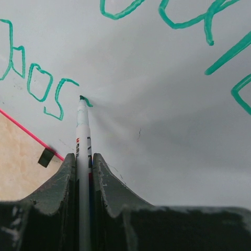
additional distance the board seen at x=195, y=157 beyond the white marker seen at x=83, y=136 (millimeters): 22
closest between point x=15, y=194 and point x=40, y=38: point x=40, y=38
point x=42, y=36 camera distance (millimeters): 157
